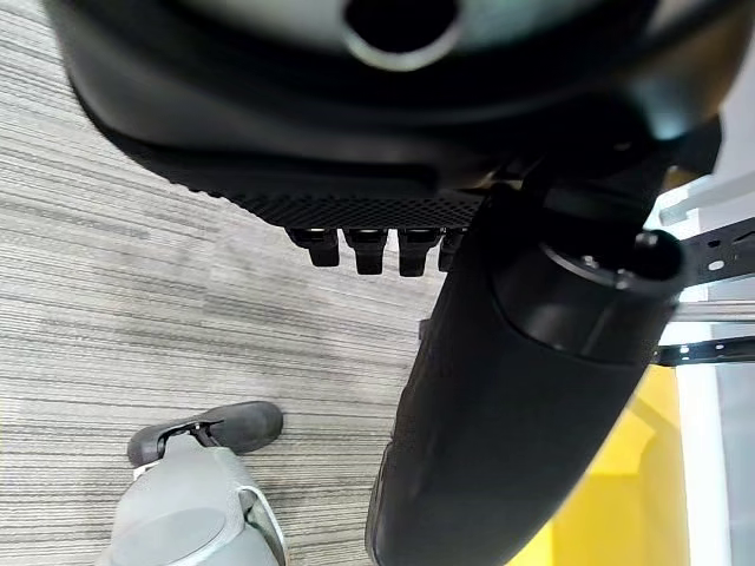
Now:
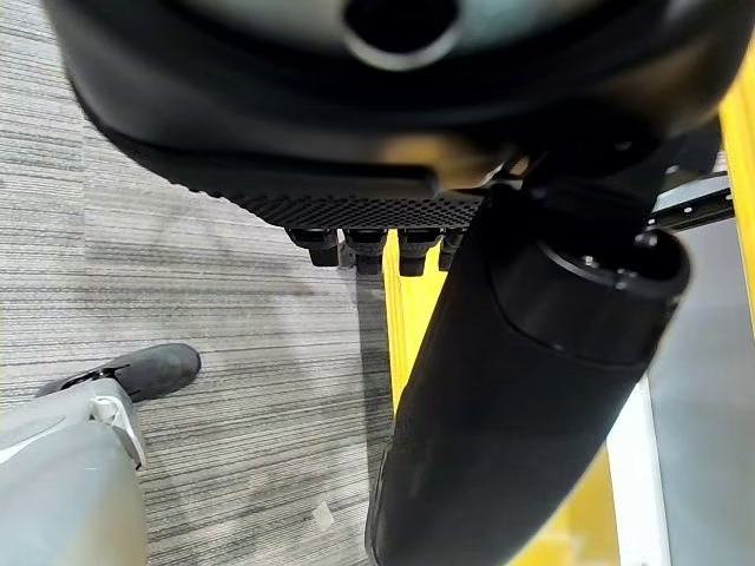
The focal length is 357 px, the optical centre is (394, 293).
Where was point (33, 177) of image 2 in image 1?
[171, 231]
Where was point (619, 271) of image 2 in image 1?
on the gripper
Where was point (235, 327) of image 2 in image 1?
[318, 390]
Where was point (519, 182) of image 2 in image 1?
on the gripper
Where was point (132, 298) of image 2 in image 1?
[233, 352]
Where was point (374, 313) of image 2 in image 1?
hidden
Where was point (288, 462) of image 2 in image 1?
[347, 544]
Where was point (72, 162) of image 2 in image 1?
[206, 221]
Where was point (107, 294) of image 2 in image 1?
[213, 345]
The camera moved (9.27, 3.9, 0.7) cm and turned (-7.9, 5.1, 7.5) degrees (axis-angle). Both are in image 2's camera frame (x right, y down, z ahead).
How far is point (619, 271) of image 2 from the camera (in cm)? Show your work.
Same point in image 1: it moves with the camera, so can't triangulate
Depth: about 5.4 cm
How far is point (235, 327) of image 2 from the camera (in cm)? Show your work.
Same point in image 1: (318, 390)
Lens distortion: small
With the camera's turn undone = (318, 390) rotated by (7.9, -5.1, -7.5) degrees = (297, 351)
Shift in x = 297 - 235 = 62 px
Pixels from centre = 297 - 394 = -97 px
Depth = (focal length * move right - pixels from centre * move ahead) / shift = (357 * 9.27 - (-97) * 0.7) / 62 = (3309.39 - (-67.9)) / 62 = 3377.29 / 62 = 54.5 cm
